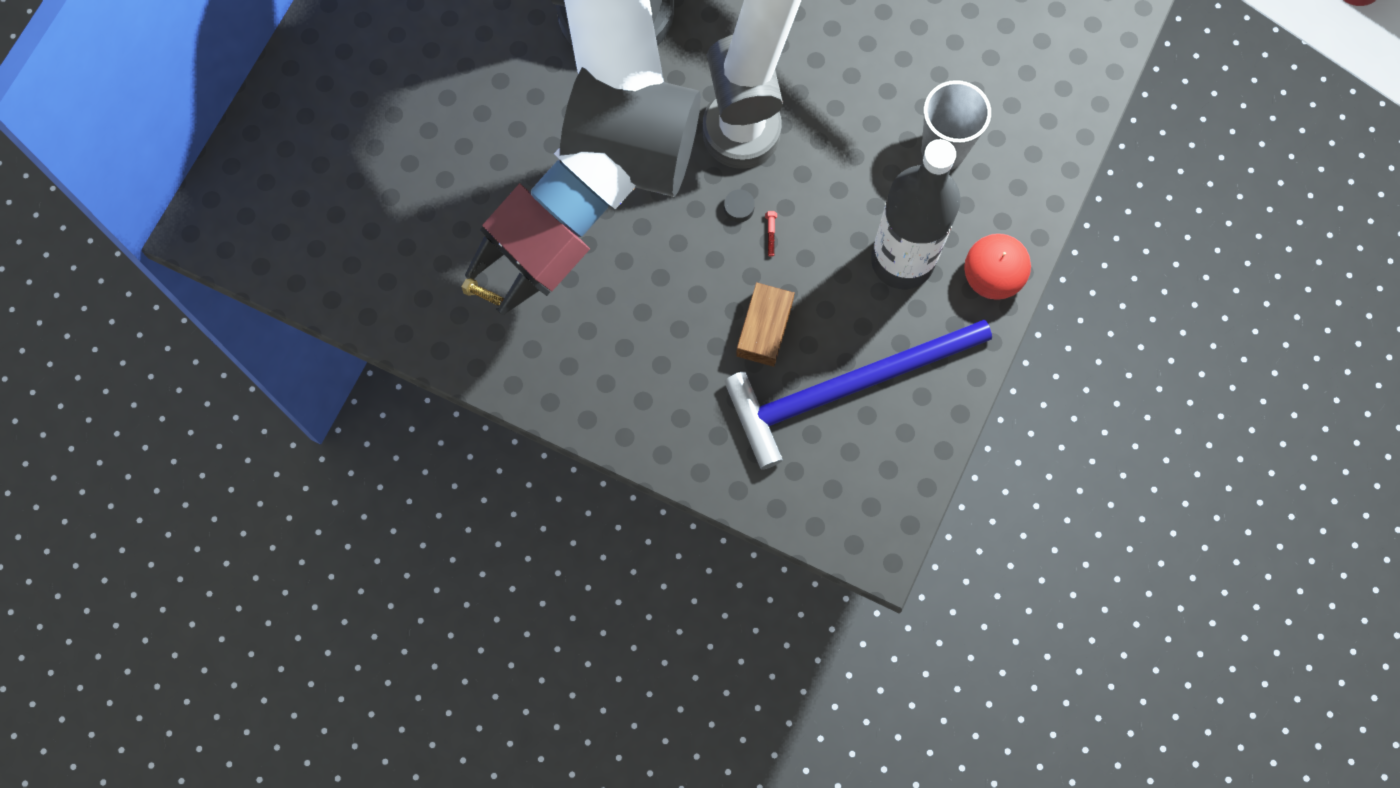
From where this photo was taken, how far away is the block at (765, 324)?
About 1.81 m.
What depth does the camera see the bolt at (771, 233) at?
About 1.86 m.
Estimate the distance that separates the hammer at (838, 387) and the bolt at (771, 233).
About 0.21 m.
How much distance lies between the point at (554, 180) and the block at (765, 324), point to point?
About 0.34 m.
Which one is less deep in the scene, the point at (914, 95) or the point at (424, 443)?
The point at (914, 95).
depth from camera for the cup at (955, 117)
About 1.87 m.
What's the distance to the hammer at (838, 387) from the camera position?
About 1.80 m.
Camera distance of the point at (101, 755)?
About 2.63 m.
